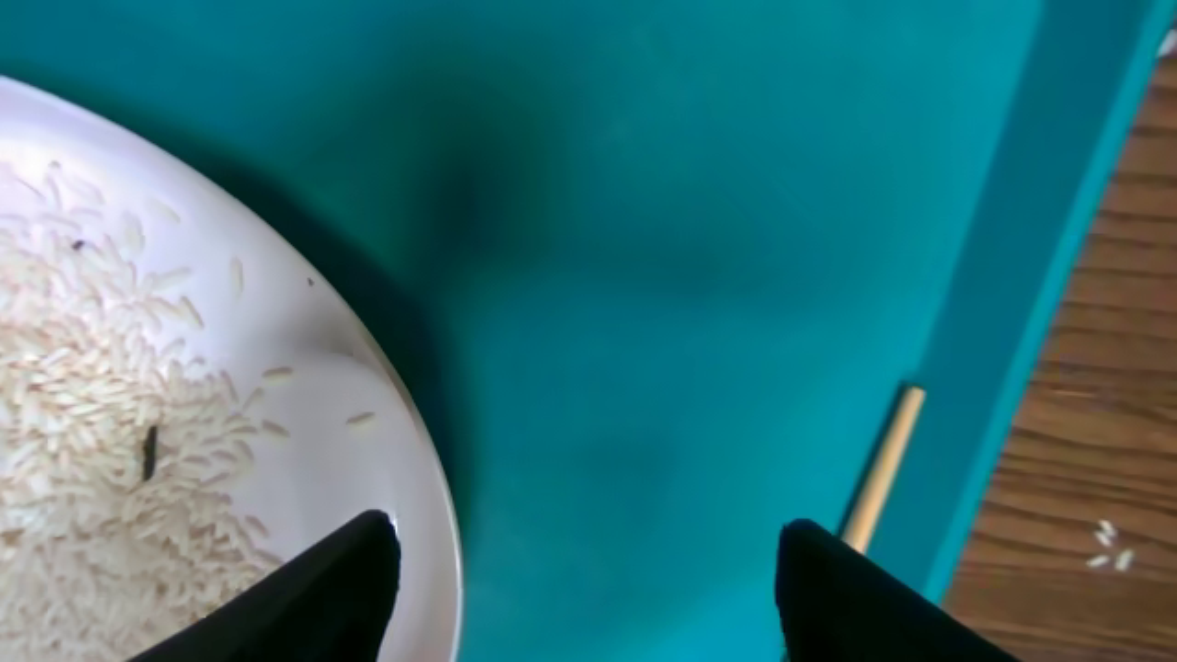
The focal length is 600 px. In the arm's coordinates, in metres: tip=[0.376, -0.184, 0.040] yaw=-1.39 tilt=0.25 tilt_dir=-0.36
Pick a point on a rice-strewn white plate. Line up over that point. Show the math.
Rice-strewn white plate: at (127, 350)
Where the gripper would land: (562, 438)
Error right in the picture ≈ -0.085 m
Error up in the picture ≈ 0.024 m
Picture right, in the arm's axes = (cos(yaw), sin(yaw)) = (cos(-1.39), sin(-1.39)) = (0.180, -0.984)
Picture up, in the arm's axes = (-sin(yaw), cos(yaw)) = (0.984, 0.180)
Move = error right × picture right + error up × picture up = -0.085 × (0.180, -0.984) + 0.024 × (0.984, 0.180) = (0.008, 0.088) m
Target = tip + move = (0.376, -0.184) + (0.008, 0.088) = (0.384, -0.096) m
Distance to move = √(0.008² + 0.088²) = 0.088 m
Lined up before moving (within 0.02 m)? 0.088 ≥ 0.02, so no
